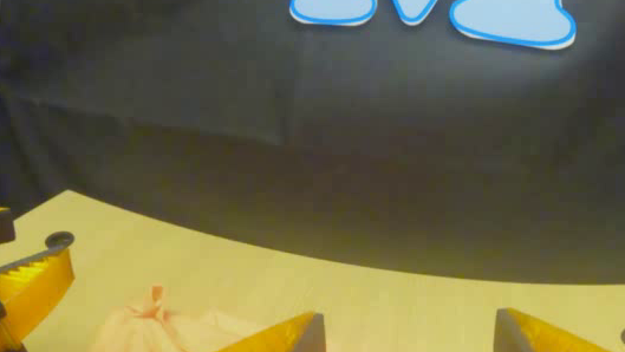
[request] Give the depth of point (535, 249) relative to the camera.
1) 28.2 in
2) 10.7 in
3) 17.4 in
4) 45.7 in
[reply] 3) 17.4 in
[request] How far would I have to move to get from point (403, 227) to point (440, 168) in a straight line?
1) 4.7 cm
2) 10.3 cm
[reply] 2) 10.3 cm
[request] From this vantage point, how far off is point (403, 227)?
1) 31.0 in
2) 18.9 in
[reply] 2) 18.9 in
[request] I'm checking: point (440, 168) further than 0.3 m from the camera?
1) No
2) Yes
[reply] 2) Yes
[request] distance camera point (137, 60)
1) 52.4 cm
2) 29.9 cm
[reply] 1) 52.4 cm
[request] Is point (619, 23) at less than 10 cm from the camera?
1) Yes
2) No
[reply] 2) No
